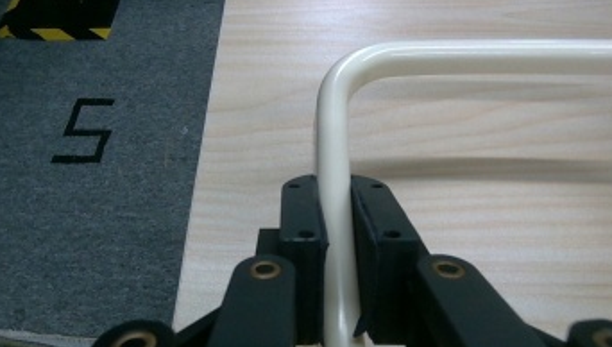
**Question:** Measure how much further back the point at (11, 192) is relative to the point at (448, 158).
**Answer:** About 68.4 centimeters.

**Question:** Who's closer to the camera, the point at (265, 56) or the point at (8, 20)?
**Answer:** The point at (265, 56).

**Question:** please estimate depth for the point at (278, 15)
**Answer:** About 22.6 centimeters.

**Question:** How far is the point at (462, 118) from where the picture was taken?
**Answer:** About 19.0 centimeters.

**Question:** how far is the point at (11, 192) from the point at (448, 158) in real life
**Answer:** About 100.6 centimeters.

**Question:** Depth to the point at (609, 267), please.
**Answer:** About 15.4 centimeters.

**Question:** How much is the distance from the point at (609, 267) to the point at (8, 20)?
**Answer:** About 149.8 centimeters.

